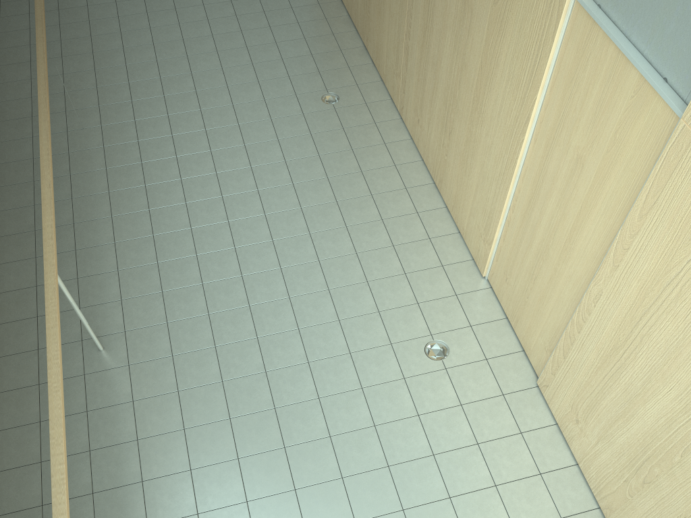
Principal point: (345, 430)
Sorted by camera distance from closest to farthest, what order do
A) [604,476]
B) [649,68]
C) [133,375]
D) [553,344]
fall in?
[649,68] < [604,476] < [553,344] < [133,375]

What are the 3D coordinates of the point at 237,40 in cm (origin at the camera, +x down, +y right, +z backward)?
(-426, -118, -627)

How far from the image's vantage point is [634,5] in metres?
2.58

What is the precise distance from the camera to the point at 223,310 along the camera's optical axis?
4499 millimetres

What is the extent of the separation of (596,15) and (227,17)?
17.2 ft

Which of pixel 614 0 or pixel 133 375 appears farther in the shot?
pixel 133 375

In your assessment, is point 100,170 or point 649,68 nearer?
point 649,68

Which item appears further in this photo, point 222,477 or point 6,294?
point 6,294

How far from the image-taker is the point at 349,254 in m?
4.78

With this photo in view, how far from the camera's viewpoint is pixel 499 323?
445cm

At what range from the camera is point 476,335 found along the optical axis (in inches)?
173

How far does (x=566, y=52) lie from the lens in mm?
3043

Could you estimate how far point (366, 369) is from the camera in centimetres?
424

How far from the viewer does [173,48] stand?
20.3 feet

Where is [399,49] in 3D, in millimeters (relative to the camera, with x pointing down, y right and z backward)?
(-3502, 493, -5267)

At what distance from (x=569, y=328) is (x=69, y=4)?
696 cm

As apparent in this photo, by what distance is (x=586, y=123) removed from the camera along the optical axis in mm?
3022

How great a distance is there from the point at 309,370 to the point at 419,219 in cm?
182

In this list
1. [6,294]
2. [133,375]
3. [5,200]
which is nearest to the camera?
[133,375]

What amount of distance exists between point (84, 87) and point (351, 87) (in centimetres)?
272

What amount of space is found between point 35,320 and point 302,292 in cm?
208

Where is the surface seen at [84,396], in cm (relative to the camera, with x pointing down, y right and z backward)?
(-24, -188, -412)

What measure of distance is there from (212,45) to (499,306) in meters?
4.49
